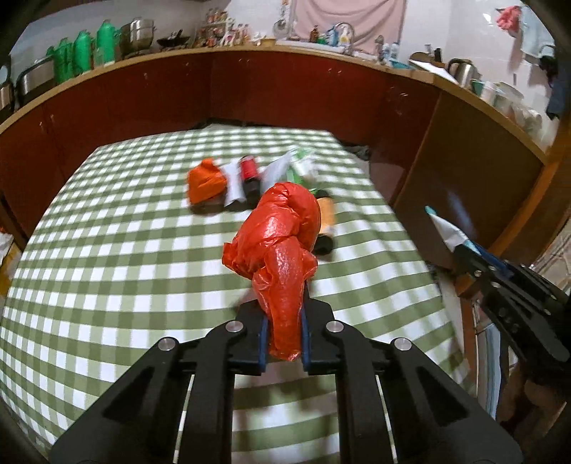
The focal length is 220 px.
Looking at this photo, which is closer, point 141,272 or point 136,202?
point 141,272

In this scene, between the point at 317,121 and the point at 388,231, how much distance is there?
1.658 m

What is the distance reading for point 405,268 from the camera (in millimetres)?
182

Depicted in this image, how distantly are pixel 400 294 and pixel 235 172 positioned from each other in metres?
0.211

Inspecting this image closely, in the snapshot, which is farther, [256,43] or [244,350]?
[256,43]

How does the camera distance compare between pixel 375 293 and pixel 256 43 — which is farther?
pixel 256 43

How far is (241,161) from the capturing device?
249 mm

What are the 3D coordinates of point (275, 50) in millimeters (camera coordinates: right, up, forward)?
(-79, 1365, 1250)

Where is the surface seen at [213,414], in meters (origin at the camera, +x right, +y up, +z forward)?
(-0.018, -0.046, 0.039)

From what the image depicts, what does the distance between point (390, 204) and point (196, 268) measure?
2.491 ft

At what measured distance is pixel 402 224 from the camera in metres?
0.774

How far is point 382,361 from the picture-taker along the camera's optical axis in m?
0.062

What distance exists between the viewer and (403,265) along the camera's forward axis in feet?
0.603

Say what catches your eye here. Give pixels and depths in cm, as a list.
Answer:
- orange-labelled bottle (327,218): 18.9 cm
- orange bag (205,182): 19.0 cm
- red label (249,175): 22.5 cm
- knotted red plastic bag (282,232): 10.6 cm
- green checked tablecloth (125,250): 16.4 cm

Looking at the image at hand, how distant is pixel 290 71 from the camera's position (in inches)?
53.45

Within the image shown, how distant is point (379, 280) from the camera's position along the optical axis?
0.561ft

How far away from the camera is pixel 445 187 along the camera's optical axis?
0.607 meters

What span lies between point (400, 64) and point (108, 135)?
2.166 metres
